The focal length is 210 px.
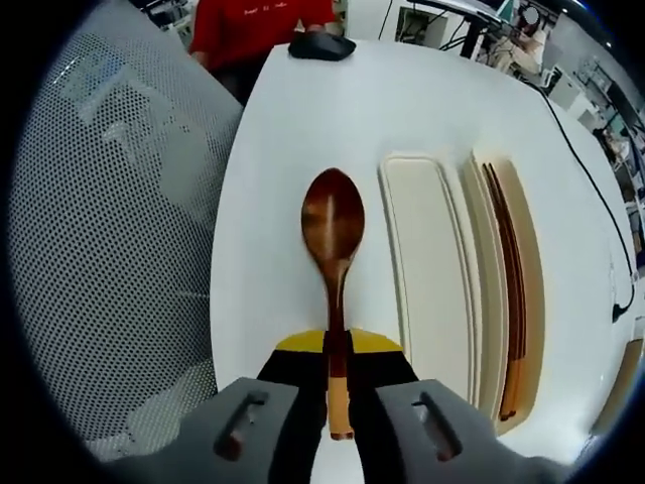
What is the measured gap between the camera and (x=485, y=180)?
14.7cm

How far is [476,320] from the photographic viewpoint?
11.8cm

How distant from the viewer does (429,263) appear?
0.133 metres

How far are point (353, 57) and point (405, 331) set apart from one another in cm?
32.8

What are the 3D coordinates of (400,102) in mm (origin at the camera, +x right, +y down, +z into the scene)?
(72, -142, 185)

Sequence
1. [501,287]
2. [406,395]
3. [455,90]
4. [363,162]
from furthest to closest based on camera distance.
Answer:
[455,90], [363,162], [501,287], [406,395]

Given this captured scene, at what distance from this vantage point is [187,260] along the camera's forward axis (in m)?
0.142

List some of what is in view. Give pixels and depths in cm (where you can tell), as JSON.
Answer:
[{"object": "case", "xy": [531, 303]}, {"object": "mesh chair", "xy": [121, 203]}, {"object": "chopsticks", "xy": [510, 272], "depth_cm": 12.1}, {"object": "cream lid", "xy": [427, 272], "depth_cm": 13.2}]

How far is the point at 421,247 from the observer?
5.40 inches

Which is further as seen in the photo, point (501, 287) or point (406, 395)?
point (501, 287)

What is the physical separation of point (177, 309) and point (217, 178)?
0.390ft

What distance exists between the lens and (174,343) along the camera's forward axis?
11.3 cm

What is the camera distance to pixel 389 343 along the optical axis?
8.7 cm

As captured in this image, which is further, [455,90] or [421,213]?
[455,90]

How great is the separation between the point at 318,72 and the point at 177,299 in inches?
11.24

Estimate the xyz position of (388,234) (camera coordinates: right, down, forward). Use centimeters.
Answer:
(3.8, -0.2, 14.1)

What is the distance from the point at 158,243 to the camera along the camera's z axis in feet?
0.379

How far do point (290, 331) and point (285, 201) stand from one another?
91mm
